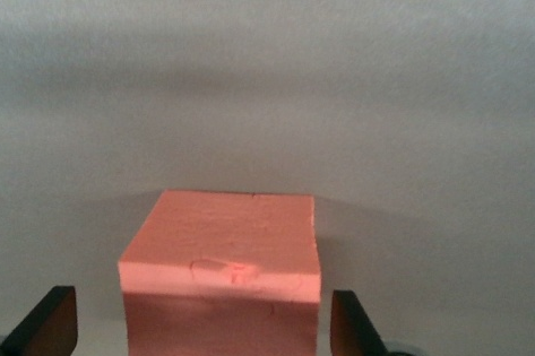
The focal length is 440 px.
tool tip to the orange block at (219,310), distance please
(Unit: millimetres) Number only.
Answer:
41
